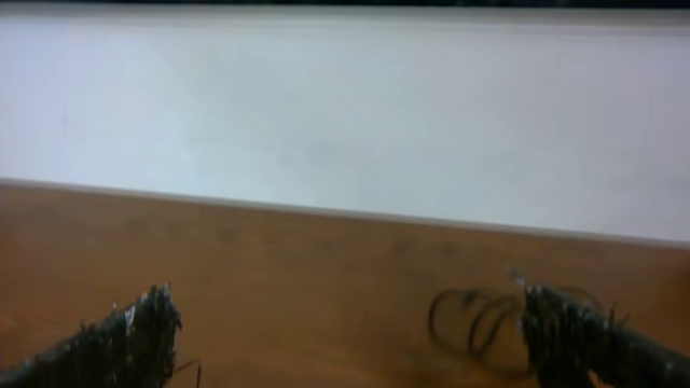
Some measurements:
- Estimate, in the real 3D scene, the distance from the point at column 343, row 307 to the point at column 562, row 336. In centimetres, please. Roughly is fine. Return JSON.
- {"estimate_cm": 49}
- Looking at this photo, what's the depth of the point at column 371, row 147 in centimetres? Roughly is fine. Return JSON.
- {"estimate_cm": 64}
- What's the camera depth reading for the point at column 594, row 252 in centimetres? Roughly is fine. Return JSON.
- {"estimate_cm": 64}
